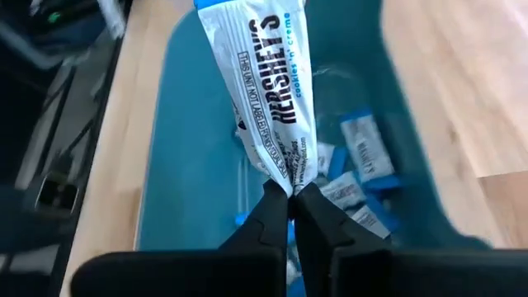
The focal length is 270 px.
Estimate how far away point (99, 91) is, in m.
0.449
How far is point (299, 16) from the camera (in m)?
0.086
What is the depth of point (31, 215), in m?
0.303
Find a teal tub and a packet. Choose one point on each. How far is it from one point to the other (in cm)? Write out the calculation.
Teal tub: at (204, 181), depth ≈ 24.2 cm
Packet: at (256, 28), depth ≈ 8.6 cm
Gap in the image plane ≈ 8.7 cm
Depth gap = 24.2 - 8.6 = 15.6 cm
Distance = √(gap in the image plane² + depth gap²) = √(8.7² + 15.6²) = 17.9 cm
